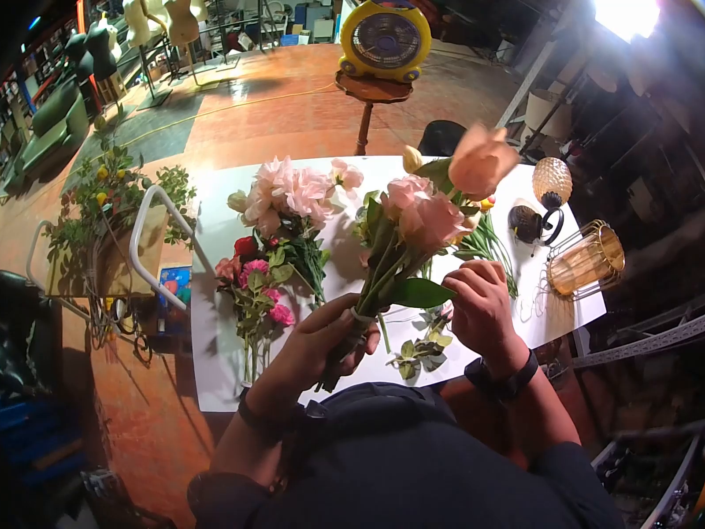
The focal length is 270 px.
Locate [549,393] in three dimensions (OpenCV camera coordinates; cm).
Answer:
(25.3, 17.2, 25.4)

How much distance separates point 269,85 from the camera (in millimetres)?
2042

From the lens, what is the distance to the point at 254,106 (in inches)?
73.38

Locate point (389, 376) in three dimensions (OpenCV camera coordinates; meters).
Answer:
(0.084, 0.262, 0.592)

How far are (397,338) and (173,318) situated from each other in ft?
2.346

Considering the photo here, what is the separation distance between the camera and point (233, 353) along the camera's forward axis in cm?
57.3

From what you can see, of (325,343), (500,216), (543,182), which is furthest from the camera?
(500,216)

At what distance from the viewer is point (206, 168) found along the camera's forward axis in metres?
1.733

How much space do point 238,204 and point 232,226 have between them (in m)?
0.139

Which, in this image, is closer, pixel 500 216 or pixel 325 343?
pixel 325 343

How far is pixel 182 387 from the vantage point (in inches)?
43.72

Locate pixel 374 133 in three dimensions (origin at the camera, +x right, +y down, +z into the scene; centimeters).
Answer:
(15.8, -99.9, 189.9)

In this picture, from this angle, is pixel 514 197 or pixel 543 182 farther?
pixel 514 197

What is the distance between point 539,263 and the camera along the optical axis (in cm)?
74.6

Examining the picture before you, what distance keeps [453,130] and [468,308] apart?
175.7cm

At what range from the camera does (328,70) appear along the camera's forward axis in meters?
2.169

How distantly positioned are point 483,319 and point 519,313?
1.794 ft

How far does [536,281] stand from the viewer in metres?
0.727

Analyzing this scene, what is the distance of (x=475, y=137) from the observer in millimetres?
163

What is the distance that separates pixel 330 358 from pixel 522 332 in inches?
25.97

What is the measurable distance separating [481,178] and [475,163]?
1.2 centimetres

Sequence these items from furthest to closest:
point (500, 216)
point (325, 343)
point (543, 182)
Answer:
point (500, 216) → point (543, 182) → point (325, 343)

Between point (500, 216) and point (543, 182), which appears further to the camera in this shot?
point (500, 216)
